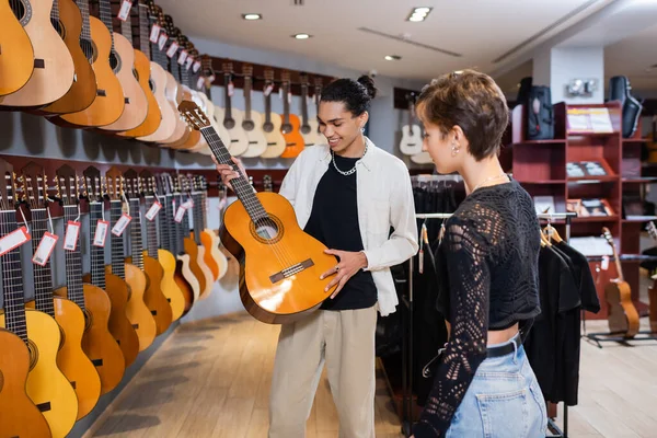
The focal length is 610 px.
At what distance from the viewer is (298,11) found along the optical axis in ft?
16.2

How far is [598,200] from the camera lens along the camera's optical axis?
611 centimetres

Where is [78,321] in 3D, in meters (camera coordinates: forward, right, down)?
(2.29, -0.95, 0.39)

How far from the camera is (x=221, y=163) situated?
2086mm

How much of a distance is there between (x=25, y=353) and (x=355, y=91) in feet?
4.34

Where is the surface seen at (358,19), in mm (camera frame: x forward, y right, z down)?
(5250, 261, -1730)

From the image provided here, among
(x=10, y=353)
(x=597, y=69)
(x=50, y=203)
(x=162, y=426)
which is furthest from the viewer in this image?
(x=597, y=69)

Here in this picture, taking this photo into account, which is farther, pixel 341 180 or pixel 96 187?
pixel 96 187

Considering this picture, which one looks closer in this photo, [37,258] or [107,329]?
[37,258]

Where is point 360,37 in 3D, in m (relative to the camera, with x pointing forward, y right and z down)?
(5.98, 0.32, -1.79)

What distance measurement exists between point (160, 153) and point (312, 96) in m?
2.43

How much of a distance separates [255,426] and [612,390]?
224 centimetres

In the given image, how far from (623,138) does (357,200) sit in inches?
213

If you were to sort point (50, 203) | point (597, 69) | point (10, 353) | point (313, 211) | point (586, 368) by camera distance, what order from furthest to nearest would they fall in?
point (597, 69) > point (586, 368) > point (50, 203) > point (313, 211) > point (10, 353)

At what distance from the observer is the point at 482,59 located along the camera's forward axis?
7262mm

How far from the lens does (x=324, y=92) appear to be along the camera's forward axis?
205 centimetres

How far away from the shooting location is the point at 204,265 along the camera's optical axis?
4617 mm

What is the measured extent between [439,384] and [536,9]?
4.64 m

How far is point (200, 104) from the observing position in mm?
4598

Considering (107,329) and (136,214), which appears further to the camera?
(136,214)

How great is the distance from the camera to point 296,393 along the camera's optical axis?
2.00 m

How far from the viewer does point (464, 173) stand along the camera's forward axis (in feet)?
4.00

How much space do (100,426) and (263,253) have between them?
1819 millimetres
